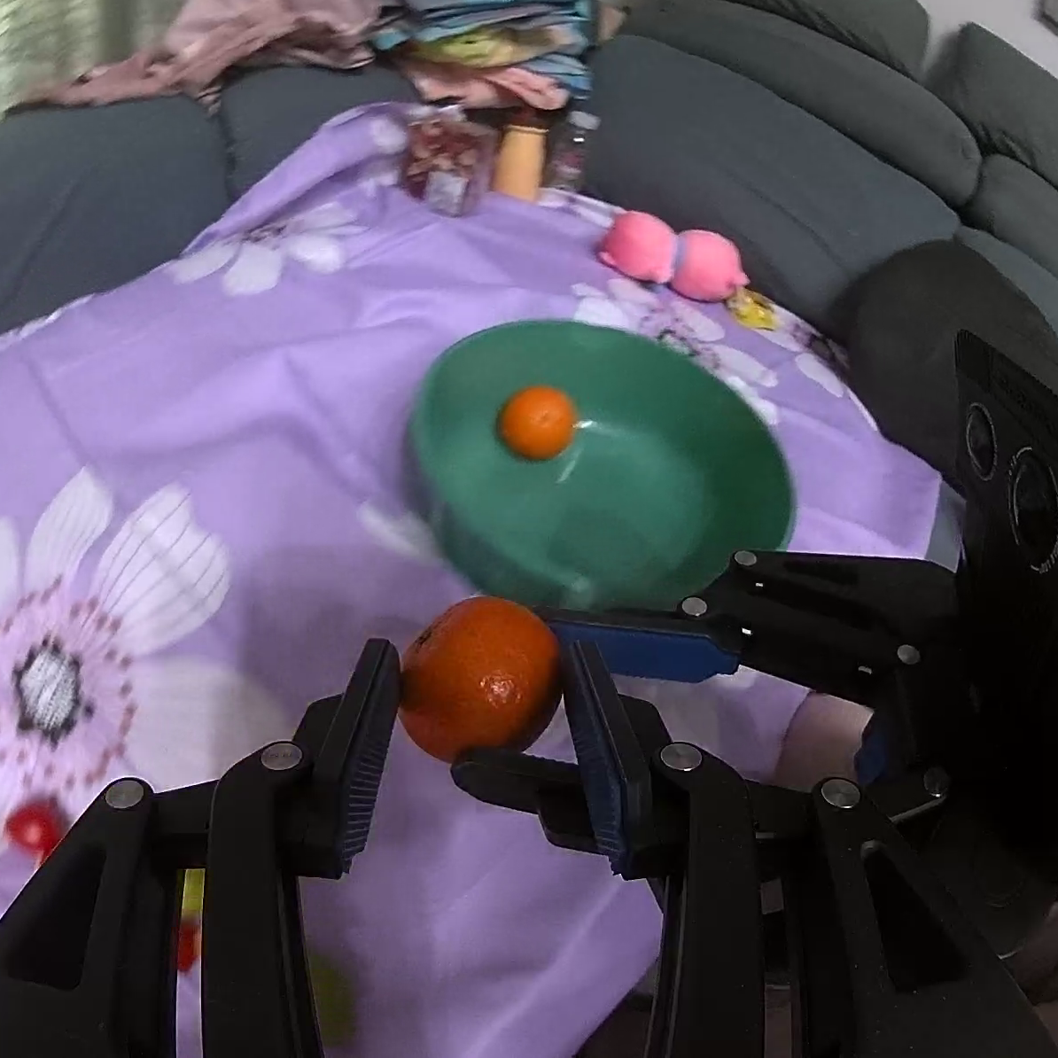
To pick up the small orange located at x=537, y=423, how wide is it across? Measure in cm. 5.0
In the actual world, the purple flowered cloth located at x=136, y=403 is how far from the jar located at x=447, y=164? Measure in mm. 457
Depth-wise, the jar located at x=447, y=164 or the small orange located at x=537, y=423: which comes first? small orange
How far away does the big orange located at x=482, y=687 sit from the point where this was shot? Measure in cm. 11.3
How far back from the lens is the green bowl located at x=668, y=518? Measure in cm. 33.4
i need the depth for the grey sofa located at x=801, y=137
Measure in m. 0.559
